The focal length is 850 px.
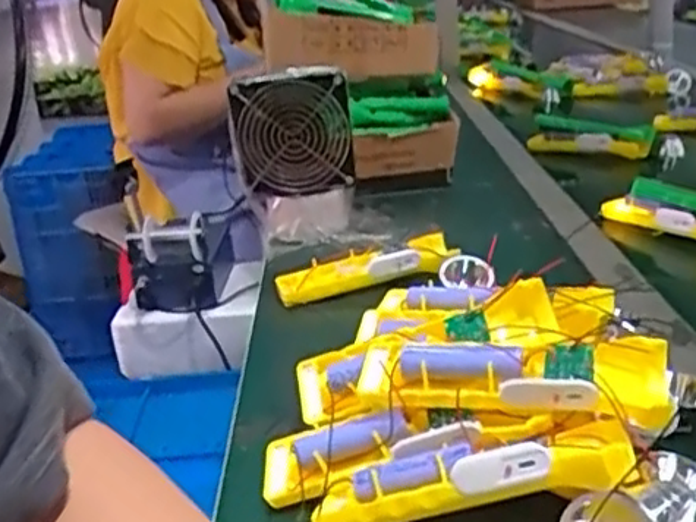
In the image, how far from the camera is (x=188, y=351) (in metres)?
1.169

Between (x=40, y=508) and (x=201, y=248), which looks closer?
(x=40, y=508)

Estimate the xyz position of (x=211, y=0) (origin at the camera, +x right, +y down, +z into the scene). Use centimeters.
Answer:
(-26.0, -49.8, 164.0)

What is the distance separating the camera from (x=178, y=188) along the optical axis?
166.2 centimetres

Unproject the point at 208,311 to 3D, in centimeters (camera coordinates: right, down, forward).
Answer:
(-18.5, 6.7, 114.1)

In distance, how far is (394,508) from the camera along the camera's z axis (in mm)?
426

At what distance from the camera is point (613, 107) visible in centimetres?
138.7

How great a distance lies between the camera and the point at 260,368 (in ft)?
2.303

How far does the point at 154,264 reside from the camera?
3.755 ft

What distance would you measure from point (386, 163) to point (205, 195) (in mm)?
716

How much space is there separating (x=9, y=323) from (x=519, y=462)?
0.236 m

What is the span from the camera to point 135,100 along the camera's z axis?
1.557 m

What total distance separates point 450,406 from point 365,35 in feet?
2.161

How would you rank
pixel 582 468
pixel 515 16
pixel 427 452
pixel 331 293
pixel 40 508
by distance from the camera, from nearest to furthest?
pixel 40 508 → pixel 582 468 → pixel 427 452 → pixel 331 293 → pixel 515 16

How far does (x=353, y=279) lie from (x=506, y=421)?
322mm

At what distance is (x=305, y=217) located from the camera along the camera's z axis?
2.886 ft

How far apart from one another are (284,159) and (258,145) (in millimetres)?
32

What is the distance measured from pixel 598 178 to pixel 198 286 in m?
0.538

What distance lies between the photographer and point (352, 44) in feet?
3.290

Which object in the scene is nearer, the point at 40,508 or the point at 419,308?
the point at 40,508

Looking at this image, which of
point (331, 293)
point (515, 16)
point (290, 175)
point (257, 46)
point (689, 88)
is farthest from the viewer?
point (515, 16)

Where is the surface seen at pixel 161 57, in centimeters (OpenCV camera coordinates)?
(-33.5, -36.6, 154.8)

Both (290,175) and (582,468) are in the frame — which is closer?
(582,468)
